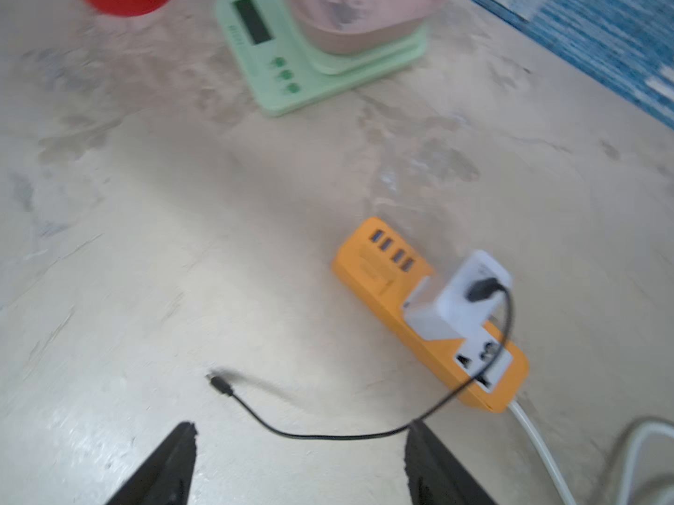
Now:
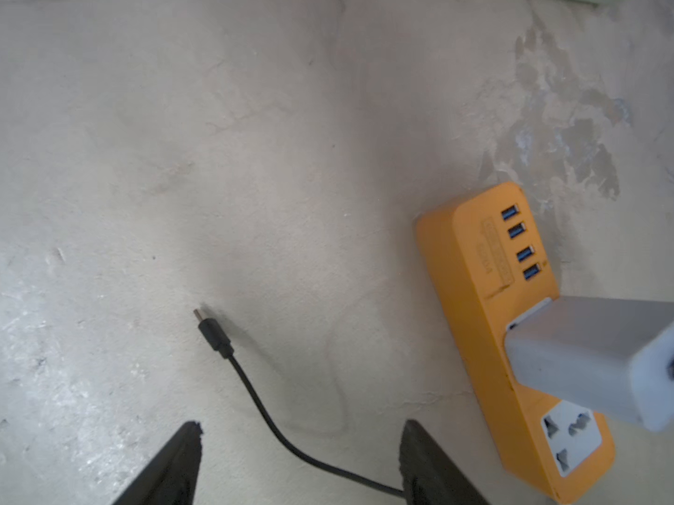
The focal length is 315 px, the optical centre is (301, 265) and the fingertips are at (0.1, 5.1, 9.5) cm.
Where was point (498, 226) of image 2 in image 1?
[371, 247]
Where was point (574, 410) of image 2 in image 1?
[479, 342]
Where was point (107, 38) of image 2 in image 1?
[118, 248]
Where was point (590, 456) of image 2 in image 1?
[507, 371]
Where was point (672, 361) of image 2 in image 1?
[466, 291]
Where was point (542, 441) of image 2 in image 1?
[461, 373]
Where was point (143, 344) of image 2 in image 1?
[185, 408]
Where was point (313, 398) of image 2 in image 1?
[300, 404]
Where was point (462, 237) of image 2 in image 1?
[348, 266]
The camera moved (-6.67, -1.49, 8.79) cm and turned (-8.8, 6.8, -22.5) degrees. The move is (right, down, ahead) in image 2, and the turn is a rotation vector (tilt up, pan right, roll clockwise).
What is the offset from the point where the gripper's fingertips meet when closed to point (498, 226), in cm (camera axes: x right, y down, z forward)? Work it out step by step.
Match in image 1: (371, 247)
Lens distortion: small
With the camera's turn undone = (371, 247) rotated by (8.8, -6.8, 22.5) degrees = (345, 221)
Shift in x = 345 − 498 = -153 px
Pixels from centre = 345 − 301 = 44 px
Depth = (focal length × move right − pixels from centre × move ahead) ÷ shift = (315 × (-6.67) − 44 × 8.79) ÷ (-153) = (-2101.05 − 386.76) ÷ (-153) = -2487.81 ÷ (-153) = 16.3 cm
Right of the camera ≈ 10.2 cm
Down from the camera ≈ -1.8 cm
Offset = (right, down, depth) − fingertips = (10.2, -1.8, 16.3) − (0.1, 5.1, 9.5) = (10.1, -6.9, 6.8) cm
If I closed now, would that point be between the fingertips? no
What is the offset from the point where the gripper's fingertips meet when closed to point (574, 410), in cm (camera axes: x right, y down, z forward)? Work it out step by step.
Match in image 1: (479, 342)
Lens distortion: small
With the camera's turn undone = (479, 342) rotated by (8.8, -6.8, 22.5) degrees = (398, 340)
Shift in x = 398 − 574 = -176 px
Pixels from centre = 398 − 301 = 97 px
Depth = (focal length × move right − pixels from centre × move ahead) ÷ shift = (315 × (-6.67) − 97 × 8.79) ÷ (-176) = (-2101.05 − 852.63) ÷ (-176) = -2953.68 ÷ (-176) = 16.8 cm
Right of the camera ≈ 14.6 cm
Down from the camera ≈ 7.3 cm
Offset = (right, down, depth) − fingertips = (14.6, 7.3, 16.8) − (0.1, 5.1, 9.5) = (14.5, 2.2, 7.3) cm
If I closed now, would that point be between the fingertips? no
